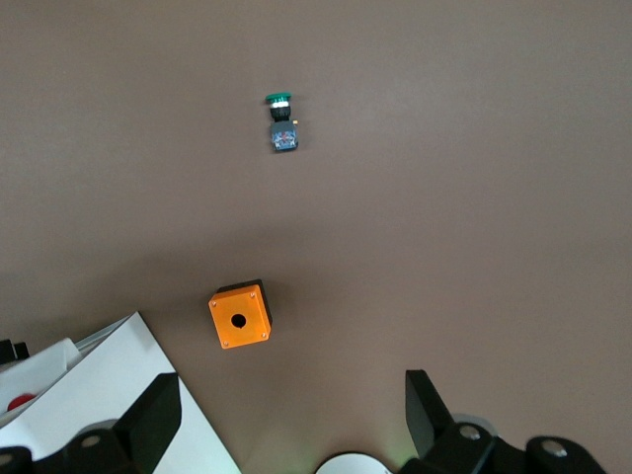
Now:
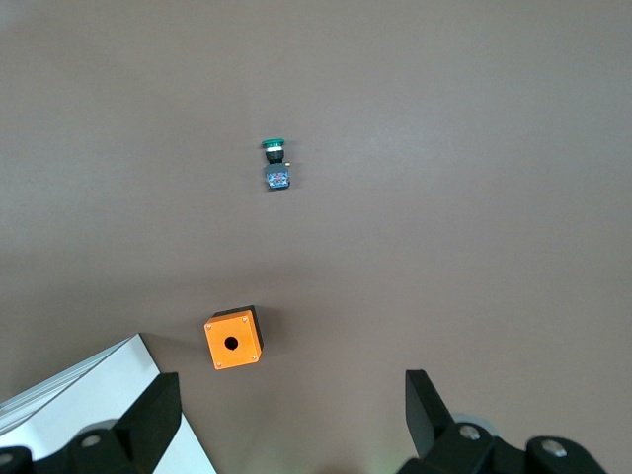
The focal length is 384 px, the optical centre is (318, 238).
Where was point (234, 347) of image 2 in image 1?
[242, 324]
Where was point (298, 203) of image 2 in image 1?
[308, 167]
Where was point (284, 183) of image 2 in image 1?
[292, 143]
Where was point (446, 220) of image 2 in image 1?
[471, 183]
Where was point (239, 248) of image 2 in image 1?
[243, 217]
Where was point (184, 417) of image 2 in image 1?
[191, 399]
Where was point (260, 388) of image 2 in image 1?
[270, 365]
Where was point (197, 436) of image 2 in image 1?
[205, 416]
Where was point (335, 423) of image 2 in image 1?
[349, 399]
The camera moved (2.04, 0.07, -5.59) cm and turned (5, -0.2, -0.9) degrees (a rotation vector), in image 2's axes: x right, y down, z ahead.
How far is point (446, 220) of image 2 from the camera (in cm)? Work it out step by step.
Match in image 1: (471, 183)
Lens distortion: small
Corrected for the turn = (471, 183) rotated by (-5, 0.2, 0.9) degrees = (472, 219)
Parallax in x = 472 − 446 = 26 px
Pixels from centre = 472 − 318 = 154 px
Depth = (focal length × move right − pixels from centre × move ahead) ÷ parallax = (384 × 2.04 − 154 × (-5.59)) ÷ 26 = (783.36 − (-860.86)) ÷ 26 = 1644.22 ÷ 26 = 63.2 cm
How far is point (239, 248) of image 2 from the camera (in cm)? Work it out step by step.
Match in image 1: (243, 217)
Lens distortion: small
Corrected for the turn = (243, 217) rotated by (-5, 0.2, 0.9) degrees = (245, 249)
Parallax in x = 245 − 239 = 6 px, too small to triangulate
Depth ≈ 64.7 cm
